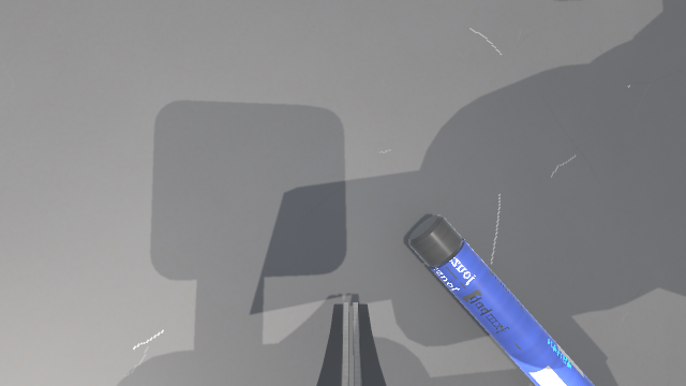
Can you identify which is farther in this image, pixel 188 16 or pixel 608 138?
pixel 608 138

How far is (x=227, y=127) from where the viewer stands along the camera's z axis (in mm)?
100

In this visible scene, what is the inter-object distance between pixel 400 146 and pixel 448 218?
0.02 meters

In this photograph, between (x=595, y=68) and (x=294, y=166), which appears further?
(x=595, y=68)

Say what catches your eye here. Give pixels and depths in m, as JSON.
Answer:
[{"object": "pen", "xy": [493, 305], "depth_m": 0.097}]

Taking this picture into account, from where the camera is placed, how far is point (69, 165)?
92 mm

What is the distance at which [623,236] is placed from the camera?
0.12m

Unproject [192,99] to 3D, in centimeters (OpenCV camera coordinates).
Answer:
(-3.6, -2.3, 9.9)

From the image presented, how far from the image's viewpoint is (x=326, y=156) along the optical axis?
0.343ft

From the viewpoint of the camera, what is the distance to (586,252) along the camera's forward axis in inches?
4.58

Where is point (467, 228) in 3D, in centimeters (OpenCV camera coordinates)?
(3.3, 1.0, 11.0)

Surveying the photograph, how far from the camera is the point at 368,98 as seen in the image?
10.9 centimetres

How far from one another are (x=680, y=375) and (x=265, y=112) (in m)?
0.14

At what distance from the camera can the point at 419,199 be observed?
0.355 feet

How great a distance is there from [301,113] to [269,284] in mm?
43

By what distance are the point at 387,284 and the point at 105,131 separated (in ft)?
0.25

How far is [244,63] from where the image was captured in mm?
103

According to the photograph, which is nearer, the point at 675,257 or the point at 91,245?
the point at 91,245
